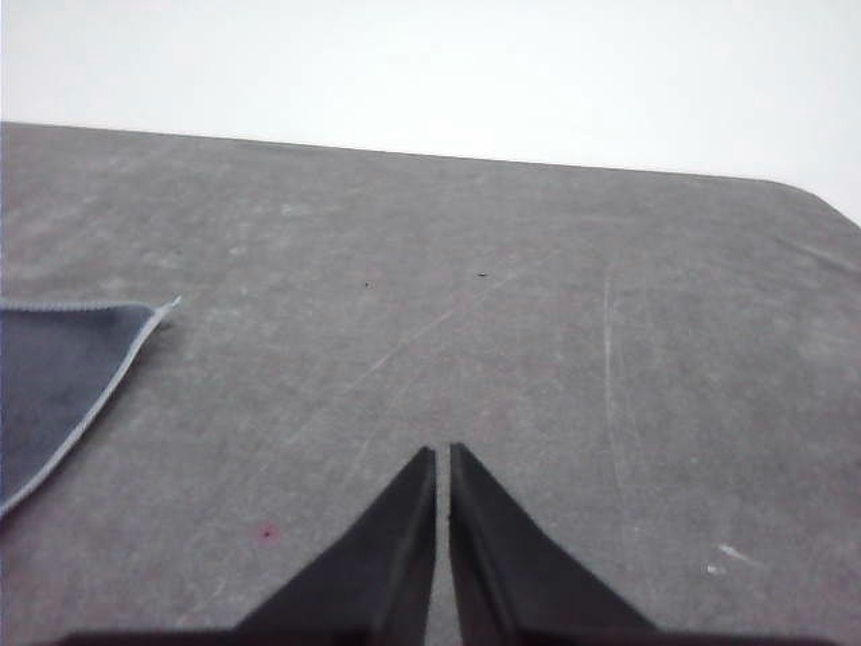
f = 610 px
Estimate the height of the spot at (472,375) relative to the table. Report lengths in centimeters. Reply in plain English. It's 0.0 centimetres up.
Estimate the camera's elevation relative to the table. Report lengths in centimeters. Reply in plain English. It's 21.1 centimetres up.
